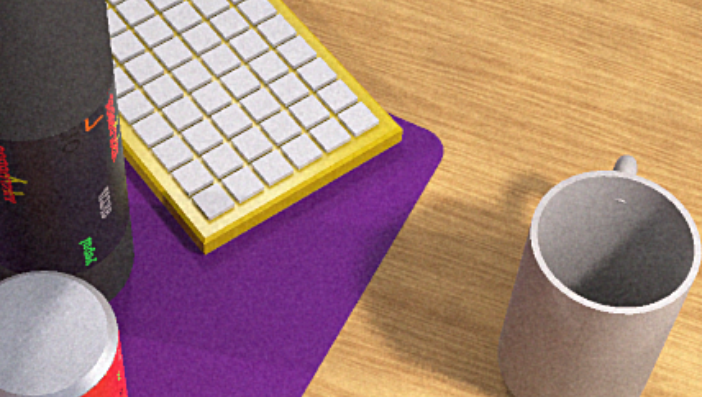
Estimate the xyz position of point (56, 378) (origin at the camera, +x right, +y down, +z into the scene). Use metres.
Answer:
(-0.120, 0.073, 0.630)

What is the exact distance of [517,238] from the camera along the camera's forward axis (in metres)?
0.830

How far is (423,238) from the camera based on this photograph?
0.827 metres

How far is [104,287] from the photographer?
0.779m

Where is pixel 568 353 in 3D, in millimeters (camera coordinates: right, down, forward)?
(100, 71, 716)

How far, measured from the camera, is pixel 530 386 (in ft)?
2.482

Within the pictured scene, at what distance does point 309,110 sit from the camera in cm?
84.9

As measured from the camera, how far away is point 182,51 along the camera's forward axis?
0.868 m

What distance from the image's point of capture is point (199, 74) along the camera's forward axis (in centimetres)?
85.9

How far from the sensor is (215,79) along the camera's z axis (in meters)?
0.862

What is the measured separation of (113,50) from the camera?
866 millimetres
